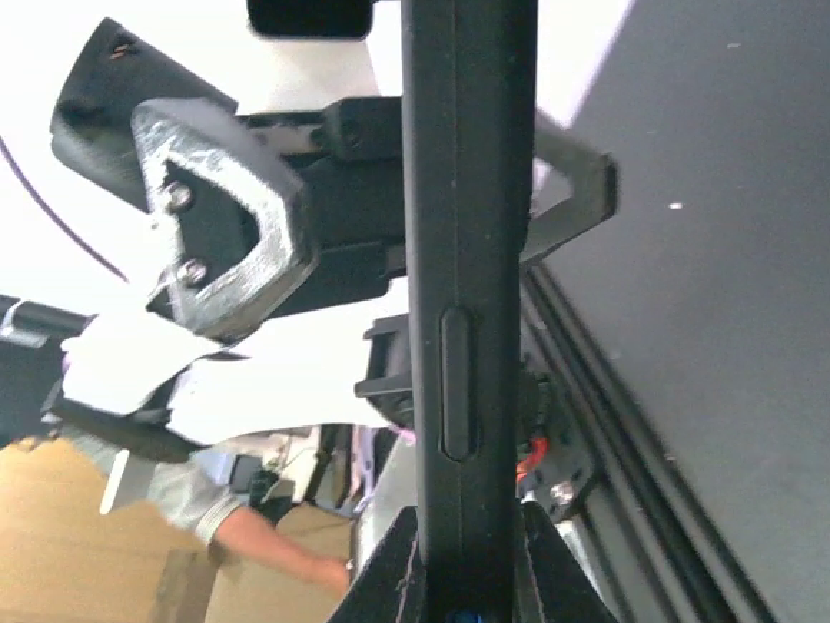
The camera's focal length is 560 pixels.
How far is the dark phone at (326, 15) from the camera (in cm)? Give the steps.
True size ≈ 3.8 cm
Endpoints: (249, 15), (372, 15)
Size in pixels = 372 − 249 = 123 px
Depth = focal length × true size / size in pixels = 560 × 3.8 / 123 = 17.3 cm
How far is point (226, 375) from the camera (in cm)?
45.5
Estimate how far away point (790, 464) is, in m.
0.253
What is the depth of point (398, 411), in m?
0.405
